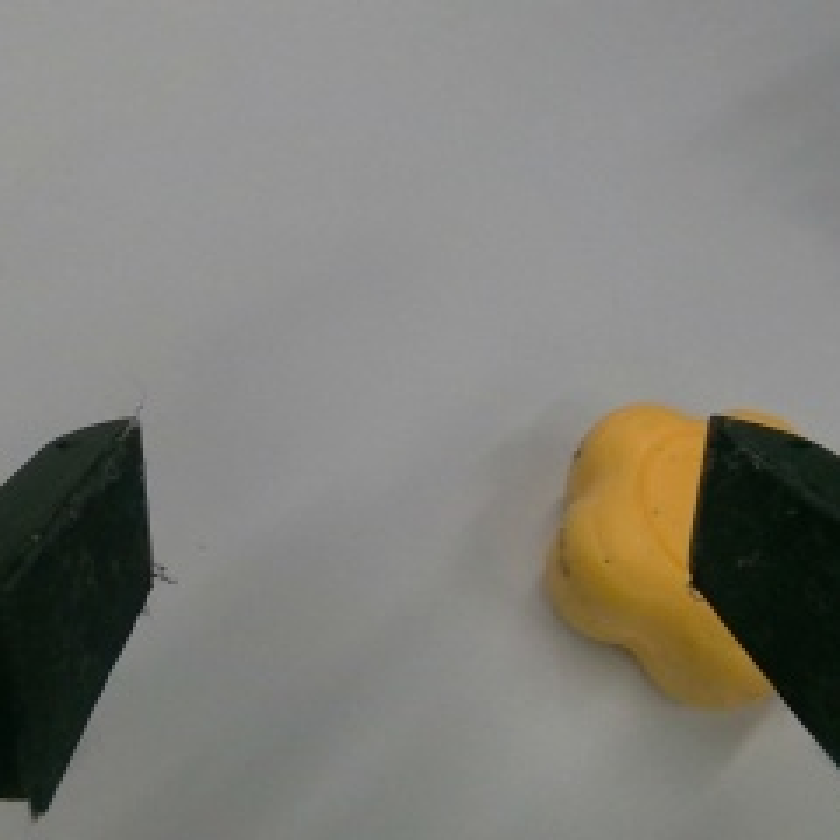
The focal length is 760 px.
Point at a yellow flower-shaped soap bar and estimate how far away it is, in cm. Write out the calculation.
Location: (624, 596)
Opposite edges: (605, 420), (674, 695)
Span in the image = sqrt((674 - 605)**2 + (695 - 420)**2) = 284 px
Actual span ~ 5.8 cm
Distance from the camera = focal length * actual span / span in the image = 760 * 5.8 / 284 = 15.5 cm
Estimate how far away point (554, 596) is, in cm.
16.5
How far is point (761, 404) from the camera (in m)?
0.210
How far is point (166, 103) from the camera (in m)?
0.280
